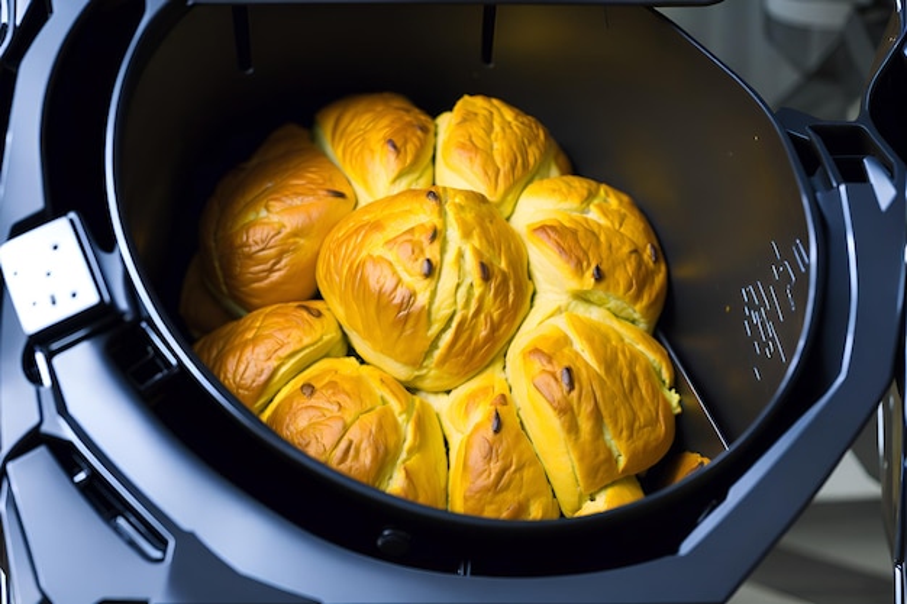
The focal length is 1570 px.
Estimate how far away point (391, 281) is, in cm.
56.6
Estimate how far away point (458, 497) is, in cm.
55.0
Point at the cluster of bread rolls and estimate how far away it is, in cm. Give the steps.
Position in the image: (438, 310)
Opposite edges: (212, 197), (673, 428)
Size in pixels = √((673 − 212)² + (428 − 197)²) = 516 px
Real size ≈ 19.0 cm
Distance = focal length × real size / size in pixels = 1570 × 19.0 / 516 = 57.8 cm
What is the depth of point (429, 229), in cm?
57.3
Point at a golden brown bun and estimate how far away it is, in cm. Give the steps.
Position in the image: (591, 399)
Opposite edges: (567, 307), (613, 481)
Size in pixels = √((613 − 567)² + (481 − 307)²) = 180 px
Real size ≈ 6.4 cm
Distance = focal length × real size / size in pixels = 1570 × 6.4 / 180 = 55.8 cm
